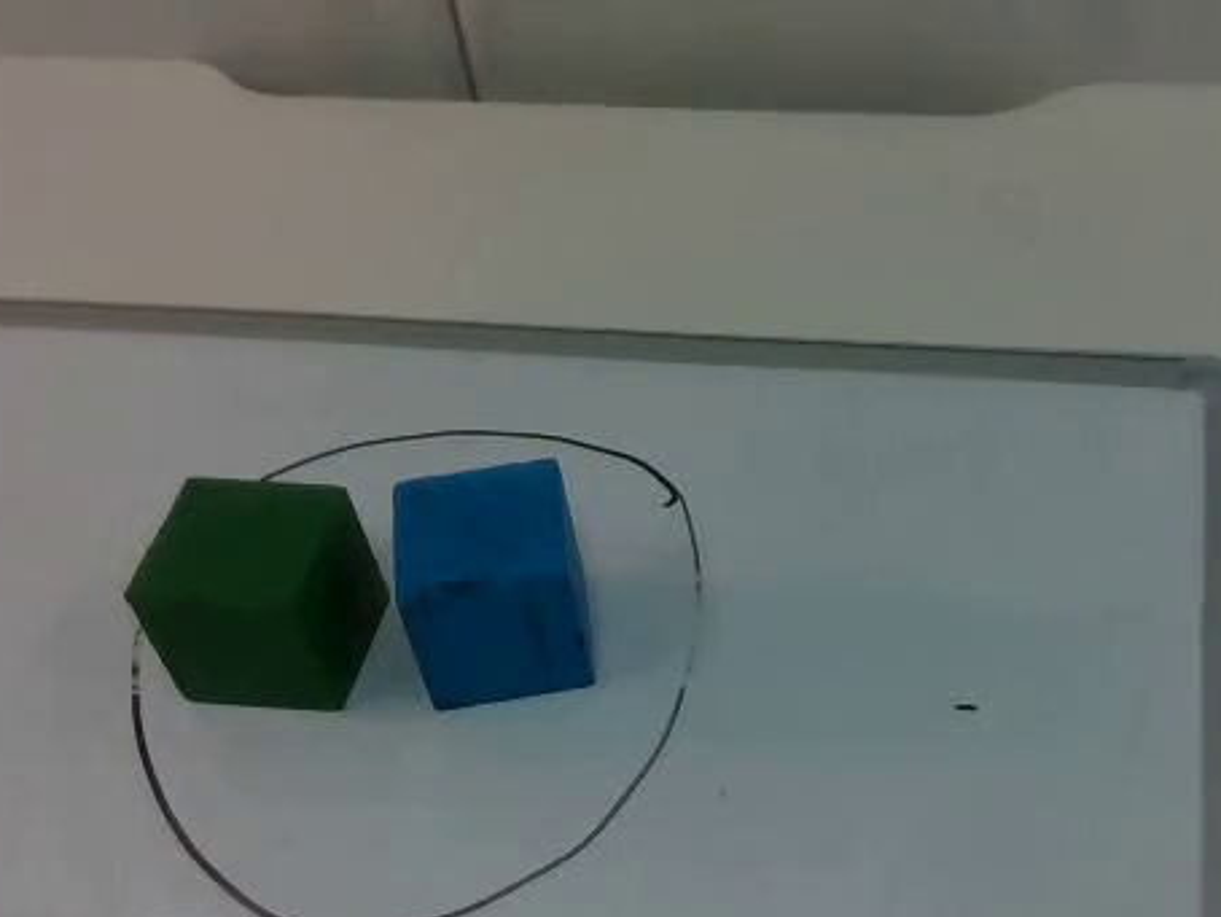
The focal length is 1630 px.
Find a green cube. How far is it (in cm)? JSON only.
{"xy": [256, 592], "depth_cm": 46.5}
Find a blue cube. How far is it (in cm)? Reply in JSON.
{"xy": [488, 557], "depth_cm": 46.6}
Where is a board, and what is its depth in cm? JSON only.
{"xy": [923, 845], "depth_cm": 45.9}
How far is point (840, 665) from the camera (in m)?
0.505
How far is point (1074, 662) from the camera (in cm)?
50.1
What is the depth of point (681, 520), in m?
0.552
